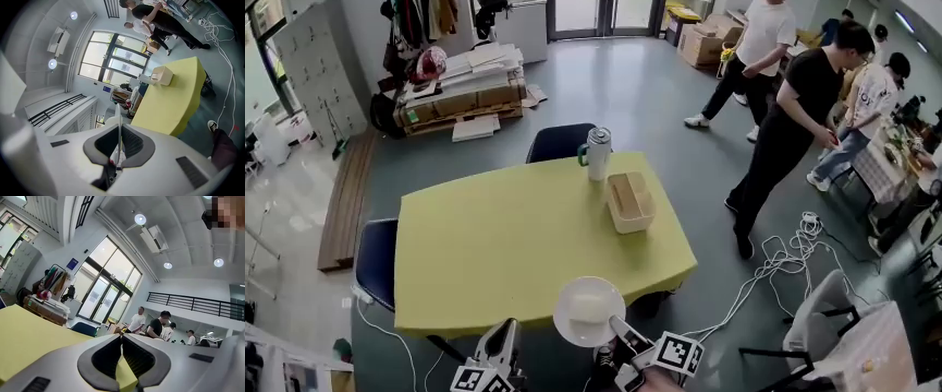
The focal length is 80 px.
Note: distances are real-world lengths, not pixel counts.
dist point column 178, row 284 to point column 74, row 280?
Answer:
588 cm or so.
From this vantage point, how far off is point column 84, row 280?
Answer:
Close to 329 cm.
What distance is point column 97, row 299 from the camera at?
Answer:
I'd say 374 cm.
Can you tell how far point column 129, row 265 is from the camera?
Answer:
Somewhere near 485 cm.
